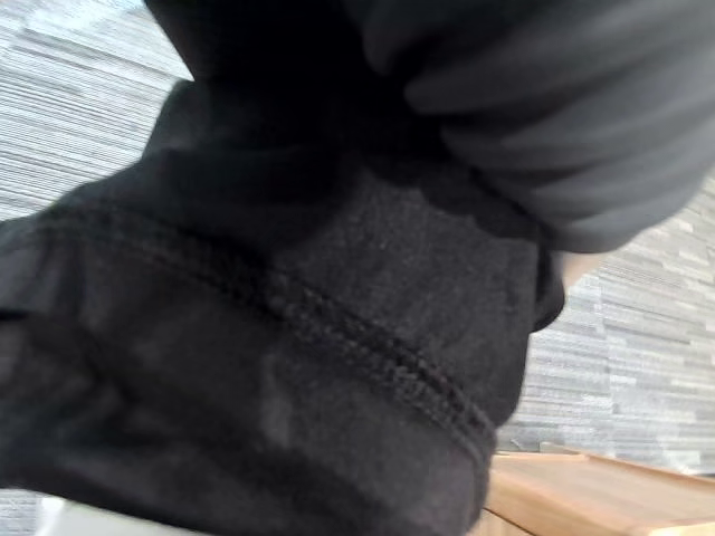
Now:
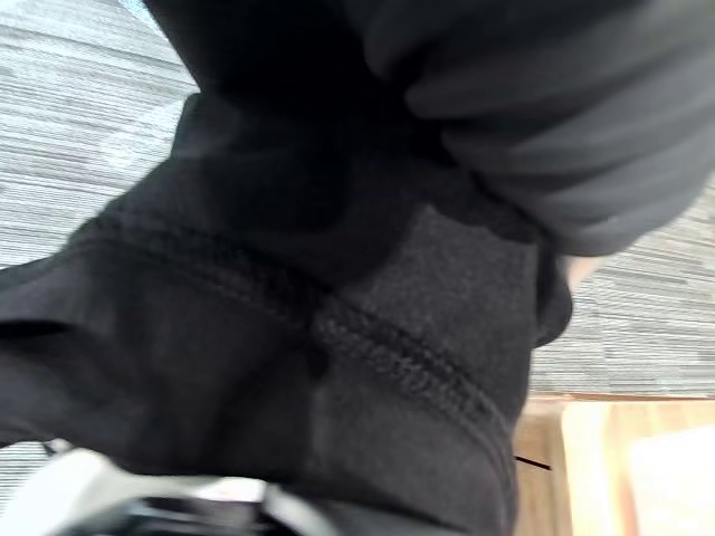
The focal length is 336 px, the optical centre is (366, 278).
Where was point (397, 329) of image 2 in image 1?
moved
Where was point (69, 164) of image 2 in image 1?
hidden
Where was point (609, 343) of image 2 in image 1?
[617, 399]
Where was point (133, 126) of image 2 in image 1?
hidden
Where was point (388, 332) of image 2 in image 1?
moved
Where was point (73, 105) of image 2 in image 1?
[137, 131]
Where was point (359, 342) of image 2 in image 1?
moved
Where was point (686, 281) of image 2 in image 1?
[689, 343]
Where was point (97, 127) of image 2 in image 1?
hidden
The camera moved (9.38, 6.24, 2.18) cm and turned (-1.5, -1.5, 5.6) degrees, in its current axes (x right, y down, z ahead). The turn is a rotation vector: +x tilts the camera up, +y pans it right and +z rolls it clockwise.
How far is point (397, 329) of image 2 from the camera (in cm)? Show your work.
Same point in image 1: it moved, so can't triangulate
Depth by eye ≈ 6.4 cm
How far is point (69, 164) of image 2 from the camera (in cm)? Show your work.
Same point in image 1: hidden, so can't triangulate
Depth by eye ≈ 55.3 cm
